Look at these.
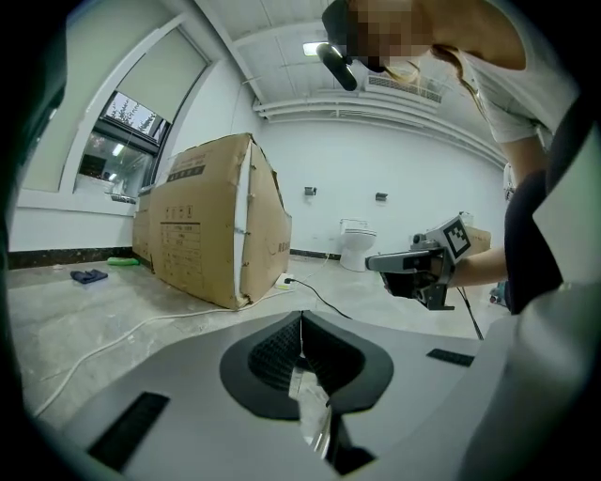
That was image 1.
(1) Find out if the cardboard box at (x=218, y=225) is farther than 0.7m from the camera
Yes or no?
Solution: no
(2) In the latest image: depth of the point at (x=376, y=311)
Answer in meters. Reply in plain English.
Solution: The camera depth at the point at (x=376, y=311) is 0.58m.
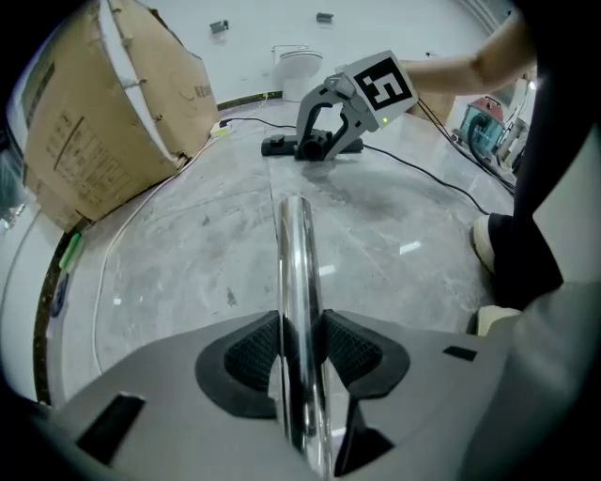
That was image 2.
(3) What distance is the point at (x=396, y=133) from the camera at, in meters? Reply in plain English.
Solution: In this image, the depth of the point at (x=396, y=133) is roughly 0.43m.
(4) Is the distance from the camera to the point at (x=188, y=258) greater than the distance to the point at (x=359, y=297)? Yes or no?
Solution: yes
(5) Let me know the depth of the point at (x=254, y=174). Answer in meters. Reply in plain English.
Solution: The point at (x=254, y=174) has a depth from the camera of 0.28m.
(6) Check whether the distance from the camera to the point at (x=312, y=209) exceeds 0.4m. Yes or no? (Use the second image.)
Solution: no
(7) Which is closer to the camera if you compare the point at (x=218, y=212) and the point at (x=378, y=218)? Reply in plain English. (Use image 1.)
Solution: When the point at (x=218, y=212) and the point at (x=378, y=218) are compared by distance to the camera, the closer is the point at (x=218, y=212).
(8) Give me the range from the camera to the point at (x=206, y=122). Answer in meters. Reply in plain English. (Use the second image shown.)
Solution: The picture puts the point at (x=206, y=122) at a depth of 0.48m.
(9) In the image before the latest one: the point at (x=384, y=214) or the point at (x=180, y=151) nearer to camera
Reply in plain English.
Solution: Comparing how far the point at (x=384, y=214) and the point at (x=180, y=151) are from the camera, the nearer is the point at (x=180, y=151).
